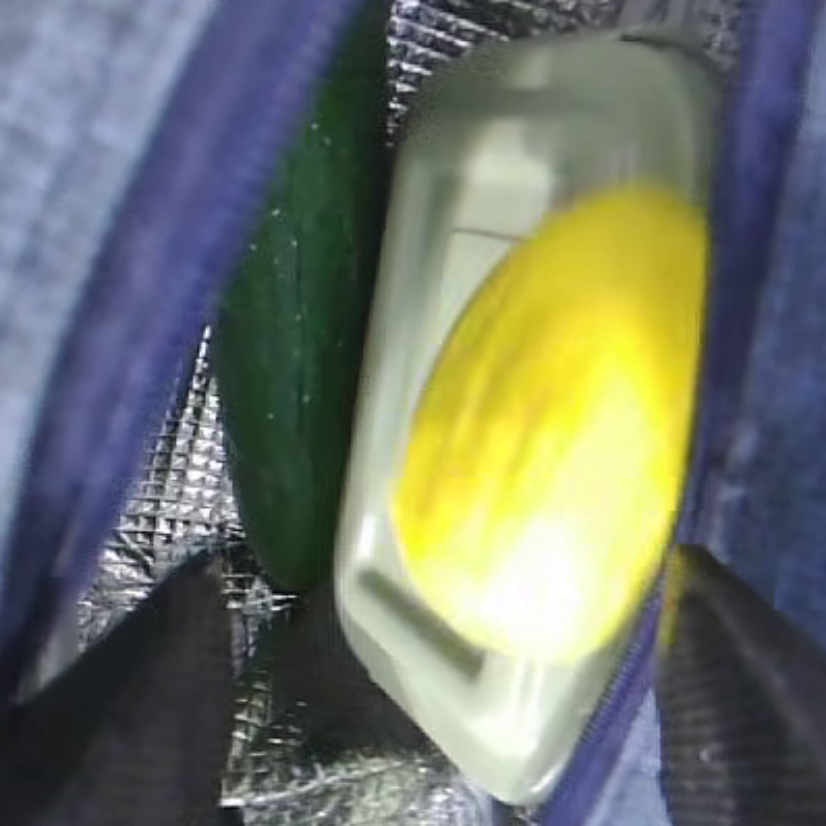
- alignment offset from the gripper axis to the cucumber (metres; count right and down as positive): [-0.028, -0.002]
- tool tip to the cucumber along axis (metres): 0.093
